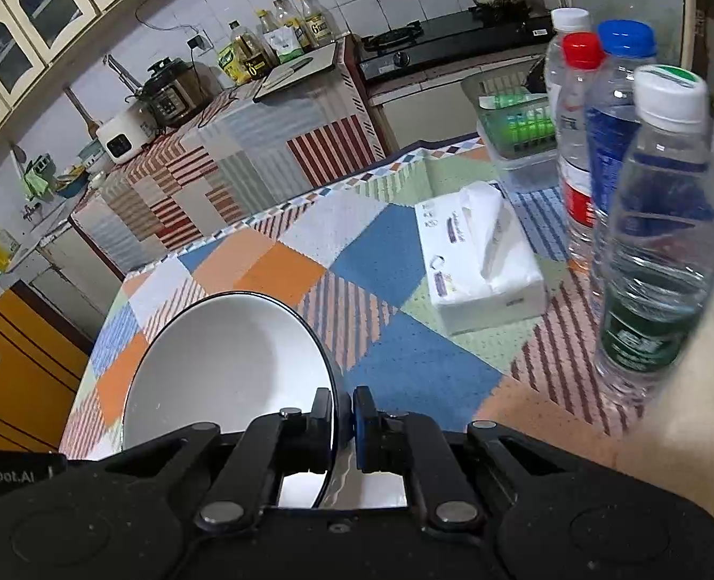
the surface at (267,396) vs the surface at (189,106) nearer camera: surface at (267,396)
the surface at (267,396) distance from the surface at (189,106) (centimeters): 153.5
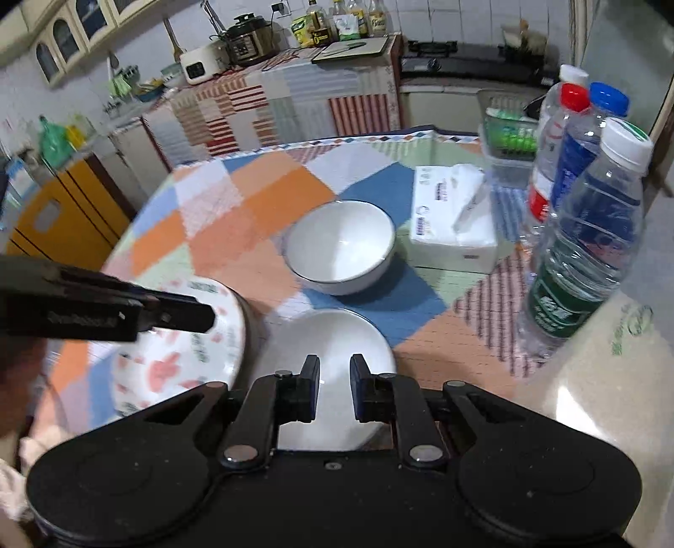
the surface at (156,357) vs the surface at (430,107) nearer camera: surface at (156,357)
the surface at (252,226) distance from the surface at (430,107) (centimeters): 100.3
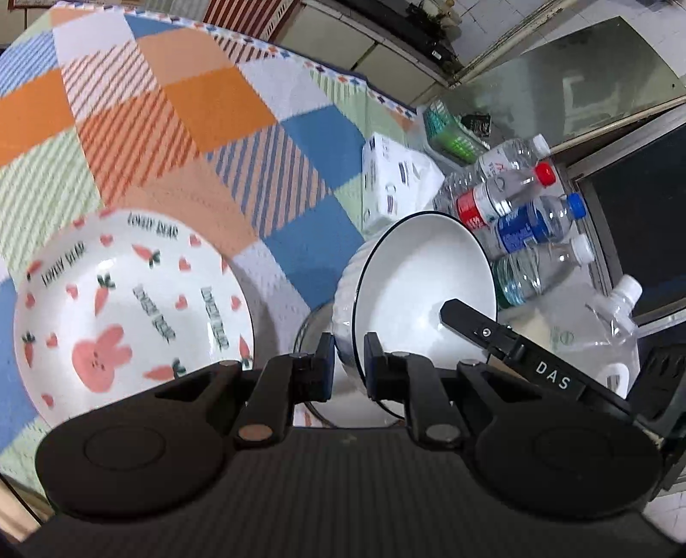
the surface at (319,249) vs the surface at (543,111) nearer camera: surface at (319,249)
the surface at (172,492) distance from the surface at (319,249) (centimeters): 32.6
